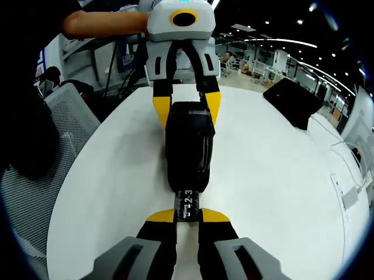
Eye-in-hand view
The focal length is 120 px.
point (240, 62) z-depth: 3.717 m
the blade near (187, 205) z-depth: 0.119 m
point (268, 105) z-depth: 0.355 m
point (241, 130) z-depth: 0.239 m
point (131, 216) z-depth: 0.121 m
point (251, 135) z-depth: 0.229 m
